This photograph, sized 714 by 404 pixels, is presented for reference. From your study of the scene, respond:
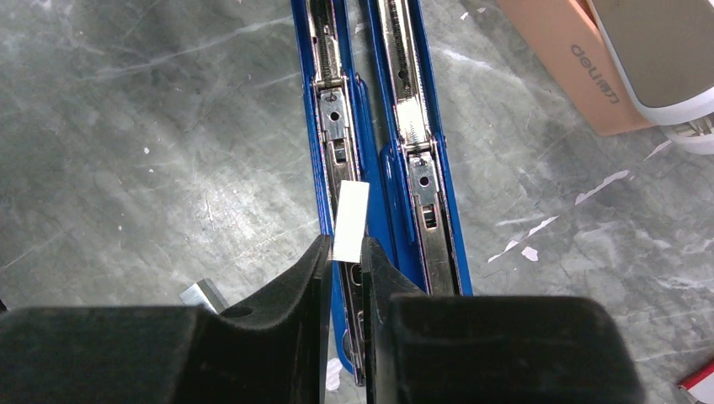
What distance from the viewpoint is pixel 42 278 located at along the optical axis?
0.200 metres

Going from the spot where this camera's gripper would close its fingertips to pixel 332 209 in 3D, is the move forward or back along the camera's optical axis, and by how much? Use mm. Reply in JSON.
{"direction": "forward", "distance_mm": 22}

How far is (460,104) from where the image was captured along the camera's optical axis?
0.185 meters

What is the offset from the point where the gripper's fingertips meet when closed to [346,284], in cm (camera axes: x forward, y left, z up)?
(2.2, 0.2, -2.1)

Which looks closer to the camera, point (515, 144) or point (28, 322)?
point (28, 322)

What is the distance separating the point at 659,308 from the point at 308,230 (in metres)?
0.184

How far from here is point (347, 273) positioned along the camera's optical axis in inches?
6.70

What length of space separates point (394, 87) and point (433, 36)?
1.73 inches

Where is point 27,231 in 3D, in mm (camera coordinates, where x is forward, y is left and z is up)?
(199, 185, -17)

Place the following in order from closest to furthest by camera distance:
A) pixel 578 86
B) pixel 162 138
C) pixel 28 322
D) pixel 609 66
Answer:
pixel 28 322 < pixel 609 66 < pixel 578 86 < pixel 162 138

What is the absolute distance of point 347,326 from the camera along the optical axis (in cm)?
17.8

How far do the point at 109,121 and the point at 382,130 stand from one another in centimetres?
14.6

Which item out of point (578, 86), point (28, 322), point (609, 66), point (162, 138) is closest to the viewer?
point (28, 322)

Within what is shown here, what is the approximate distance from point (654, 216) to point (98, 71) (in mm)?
299

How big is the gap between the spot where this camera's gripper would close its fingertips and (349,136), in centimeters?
4.9

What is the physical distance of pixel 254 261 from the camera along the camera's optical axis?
19.3 cm

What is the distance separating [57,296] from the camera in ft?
0.655

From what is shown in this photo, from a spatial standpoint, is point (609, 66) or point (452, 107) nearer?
point (609, 66)

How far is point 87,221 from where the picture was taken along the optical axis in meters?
0.197

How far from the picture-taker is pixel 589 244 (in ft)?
0.606

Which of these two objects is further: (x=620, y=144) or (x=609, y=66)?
(x=620, y=144)

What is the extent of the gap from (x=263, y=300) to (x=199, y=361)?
4.9 centimetres

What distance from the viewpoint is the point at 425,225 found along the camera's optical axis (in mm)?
164

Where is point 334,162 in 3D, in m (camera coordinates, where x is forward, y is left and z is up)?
(0.165, 0.013, 0.017)

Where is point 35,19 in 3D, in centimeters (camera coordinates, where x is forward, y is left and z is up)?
(19.4, 17.5, 9.6)

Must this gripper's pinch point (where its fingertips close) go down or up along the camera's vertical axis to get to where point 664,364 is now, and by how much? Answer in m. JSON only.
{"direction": "down", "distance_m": 0.065}

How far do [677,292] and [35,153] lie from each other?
1.136ft
